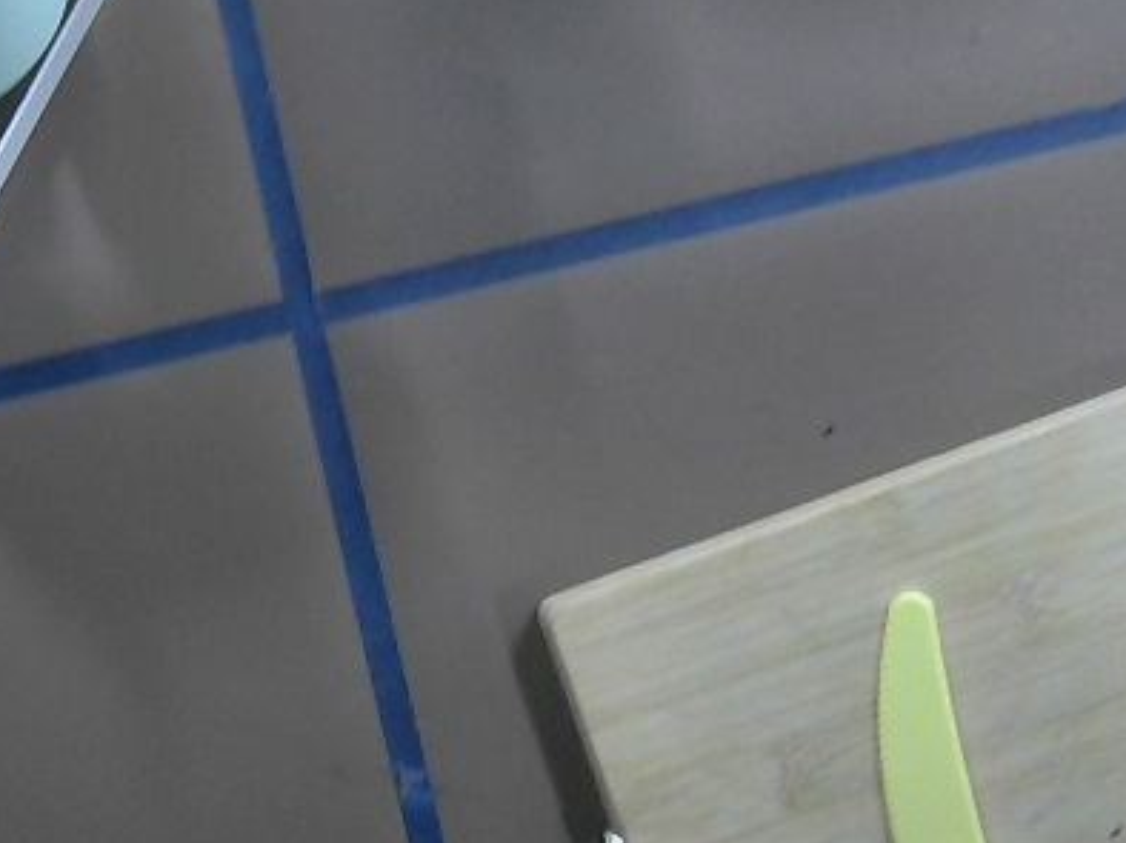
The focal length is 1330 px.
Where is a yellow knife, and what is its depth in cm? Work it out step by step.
Location: (935, 832)
Endpoints: (893, 832), (976, 811)
Size in the image = sqrt((976 - 893)^2 + (832 - 811)^2) = 86 px
Actual size: about 2.3 cm
Depth = focal length * actual size / size in the image = 1330 * 2.3 / 86 = 35.6 cm
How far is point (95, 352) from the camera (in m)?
0.371
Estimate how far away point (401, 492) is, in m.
0.369
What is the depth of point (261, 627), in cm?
36.5
